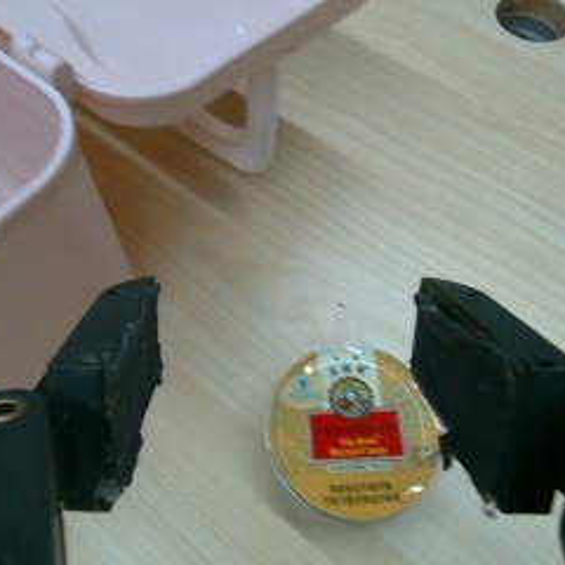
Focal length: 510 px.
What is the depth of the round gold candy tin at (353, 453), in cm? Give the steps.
Physical span ≈ 6.8 cm
Opposite edges: (353, 347), (353, 519)
Span in the image = 519 − 347 = 172 px
Depth = focal length × physical span / span in the image = 510 × 6.8 / 172 = 20.2 cm
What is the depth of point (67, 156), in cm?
13.9
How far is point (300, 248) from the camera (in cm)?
26.9
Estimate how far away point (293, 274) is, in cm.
26.3
